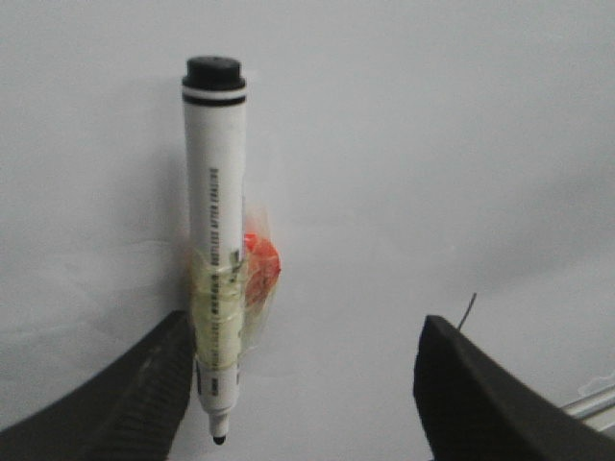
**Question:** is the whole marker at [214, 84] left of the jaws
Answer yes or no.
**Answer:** Yes

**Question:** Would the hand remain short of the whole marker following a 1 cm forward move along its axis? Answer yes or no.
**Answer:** Yes

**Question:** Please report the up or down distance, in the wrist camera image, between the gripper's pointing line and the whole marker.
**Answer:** 6.0 cm up

